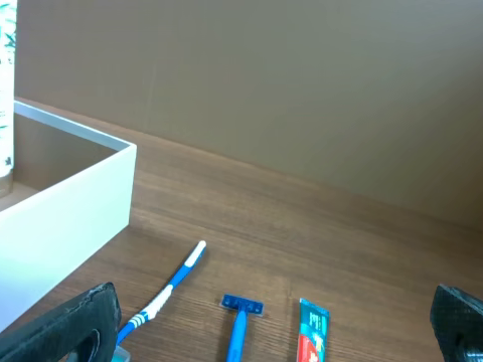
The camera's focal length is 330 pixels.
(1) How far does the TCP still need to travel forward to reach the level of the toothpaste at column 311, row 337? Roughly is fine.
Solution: 14 cm
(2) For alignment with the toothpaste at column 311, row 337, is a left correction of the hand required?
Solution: nope
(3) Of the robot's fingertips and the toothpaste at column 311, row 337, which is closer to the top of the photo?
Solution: the robot's fingertips
